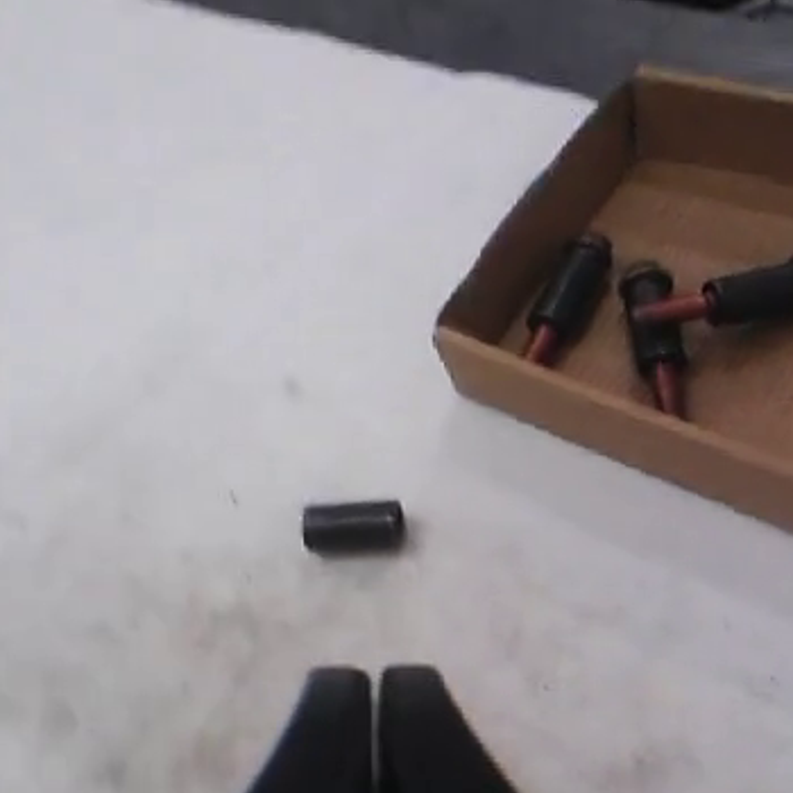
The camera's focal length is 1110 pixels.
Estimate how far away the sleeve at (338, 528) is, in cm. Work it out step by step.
Real size ≈ 3.7 cm
Endpoints: (301, 531), (403, 524)
Apparent size = √((403 - 301)² + (531 - 524)²) = 102 px
Depth = focal length · real size / apparent size = 1110 · 3.7 / 102 = 40.3 cm
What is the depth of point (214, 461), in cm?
43.8
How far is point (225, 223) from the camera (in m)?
0.521
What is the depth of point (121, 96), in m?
0.604
